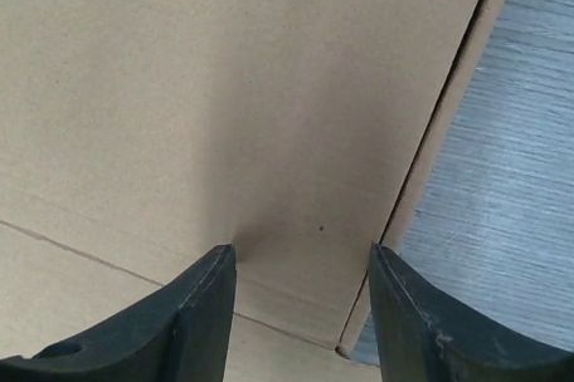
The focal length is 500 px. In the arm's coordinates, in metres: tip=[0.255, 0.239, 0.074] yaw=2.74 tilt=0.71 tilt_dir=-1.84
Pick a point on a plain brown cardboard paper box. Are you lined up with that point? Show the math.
Plain brown cardboard paper box: at (163, 76)
Spot straight below the gripper: (318, 212)
Offset right in the picture ≈ -0.043 m
Offset up in the picture ≈ 0.053 m
Picture right, in the arm's axes = (cos(yaw), sin(yaw)) = (cos(2.74), sin(2.74)) = (-0.920, 0.391)
Picture up, in the arm's axes = (-sin(yaw), cos(yaw)) = (-0.391, -0.920)
Move = offset right · picture right + offset up · picture up = -0.043 · (-0.920, 0.391) + 0.053 · (-0.391, -0.920) = (0.019, -0.066) m
Goal = tip + move = (0.255, 0.239) + (0.019, -0.066) = (0.274, 0.173) m
Length of the move = √(0.019² + (-0.066)²) = 0.069 m
Lined up (within 0.02 m)? 0.069 ≥ 0.02, so no
